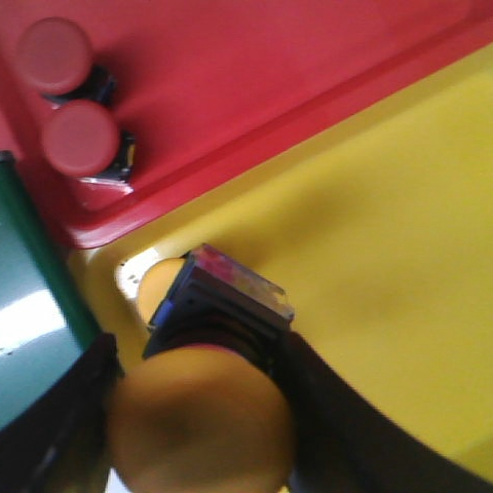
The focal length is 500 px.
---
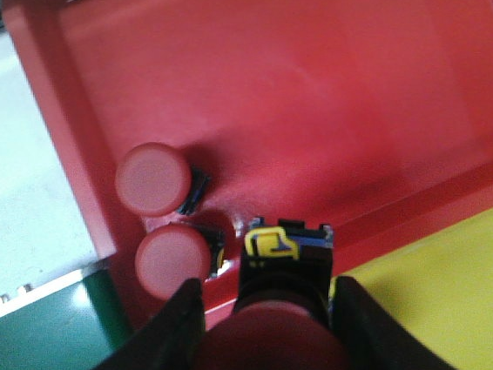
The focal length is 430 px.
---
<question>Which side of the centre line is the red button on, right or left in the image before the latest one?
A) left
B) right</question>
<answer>A</answer>
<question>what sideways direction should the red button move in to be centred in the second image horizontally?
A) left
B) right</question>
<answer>B</answer>
